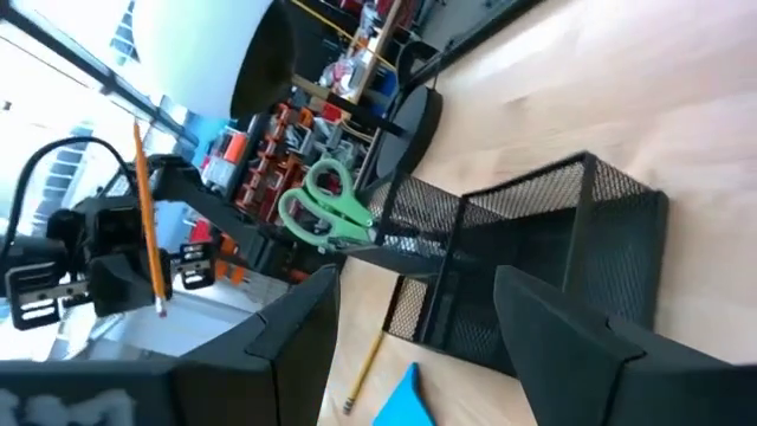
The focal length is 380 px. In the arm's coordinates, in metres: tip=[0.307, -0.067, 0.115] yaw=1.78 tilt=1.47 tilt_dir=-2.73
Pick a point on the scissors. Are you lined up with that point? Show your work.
Scissors: pixel (340, 211)
Where the gripper would land if lowered straight down: (713, 392)
Error right in the image ≈ -0.113 m
Error up in the image ≈ 0.196 m
Image right, in the arm's axes = (cos(yaw), sin(yaw)) = (cos(1.78), sin(1.78)) = (-0.208, 0.978)
Image up, in the arm's axes = (-sin(yaw), cos(yaw)) = (-0.978, -0.208)
Move = error right × image right + error up × image up = -0.113 × (-0.208, 0.978) + 0.196 × (-0.978, -0.208) = (-0.168, -0.151) m
Goal = tip + move = (0.307, -0.067) + (-0.168, -0.151) = (0.139, -0.218) m
Distance to move = √((-0.168)² + (-0.151)²) = 0.226 m
Lined up (within 0.02 m)? 0.226 ≥ 0.02, so no
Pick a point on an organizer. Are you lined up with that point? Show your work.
Organizer: pixel (606, 237)
Where the gripper would land if lowered straight down: (713, 392)
Error right in the image ≈ 0.018 m (measured parallel to the ground, though from here the point appears left of the landing spot)
Error up in the image ≈ 0.052 m
Image right, in the arm's axes = (cos(yaw), sin(yaw)) = (cos(1.78), sin(1.78)) = (-0.208, 0.978)
Image up, in the arm's axes = (-sin(yaw), cos(yaw)) = (-0.978, -0.208)
Move = error right × image right + error up × image up = 0.018 × (-0.208, 0.978) + 0.052 × (-0.978, -0.208) = (-0.055, 0.007) m
Goal = tip + move = (0.307, -0.067) + (-0.055, 0.007) = (0.252, -0.060) m
Distance to move = √((-0.055)² + 0.007²) = 0.055 m
Lined up (within 0.02 m)? 0.055 ≥ 0.02, so no
